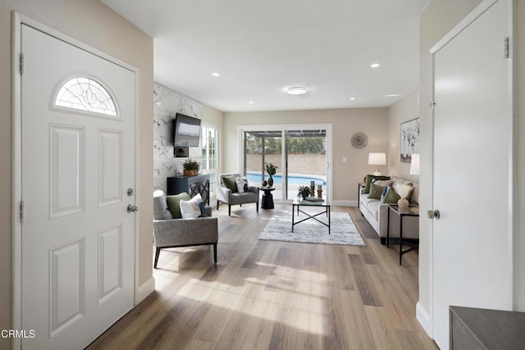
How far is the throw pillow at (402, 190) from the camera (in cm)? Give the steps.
Opposite edges: (391, 185), (413, 189)
Actual size: about 35.3 cm
Size in pixels = sqrt((413 - 391)^2 + (189 - 185)^2) = 22 px
Focal length: about 290 px
Depth = focal length * actual size / size in pixels = 290 * 35.3 / 22 = 465.3 cm
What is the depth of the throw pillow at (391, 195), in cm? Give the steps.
Opposite edges: (390, 186), (390, 204)
Actual size: about 27.4 cm
Size in pixels = 204 - 186 = 18 px
Depth = focal length * actual size / size in pixels = 290 * 27.4 / 18 = 441.4 cm
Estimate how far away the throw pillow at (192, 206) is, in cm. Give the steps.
Opposite edges: (197, 194), (197, 218)
Actual size: about 28.9 cm
Size in pixels = 218 - 194 = 24 px
Depth = focal length * actual size / size in pixels = 290 * 28.9 / 24 = 349.2 cm
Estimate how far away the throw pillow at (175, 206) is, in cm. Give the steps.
Opposite edges: (179, 193), (179, 218)
Actual size: about 30.7 cm
Size in pixels = 218 - 193 = 25 px
Depth = focal length * actual size / size in pixels = 290 * 30.7 / 25 = 356.1 cm
